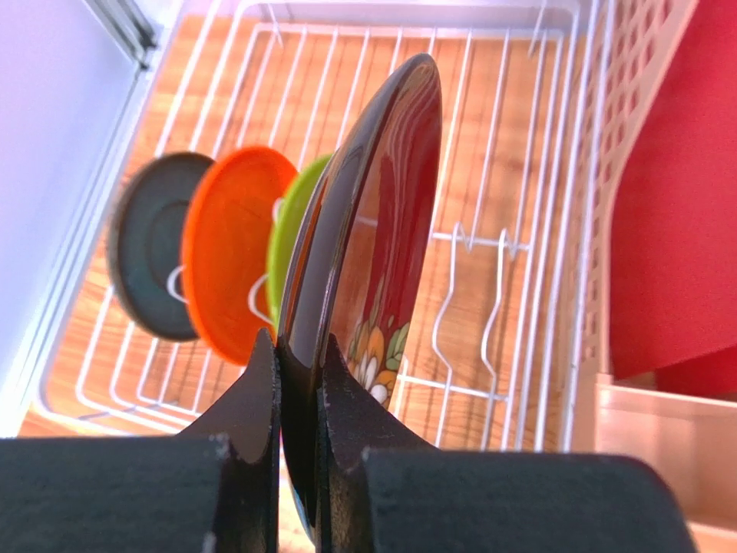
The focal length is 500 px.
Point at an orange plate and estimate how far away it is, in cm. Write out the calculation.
Position in the image: (246, 181)
Edge pixels: (218, 354), (248, 147)
Size in the image = √((248 - 218)² + (354 - 147)²) = 209 px
Actual size ≈ 13.0 cm
Distance from the camera = focal length × actual size / size in the image = 500 × 13.0 / 209 = 31.1 cm
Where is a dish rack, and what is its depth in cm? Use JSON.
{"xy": [273, 70], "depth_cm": 48.8}
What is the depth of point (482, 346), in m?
0.37
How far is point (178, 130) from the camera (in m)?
0.49
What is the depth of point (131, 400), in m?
0.42
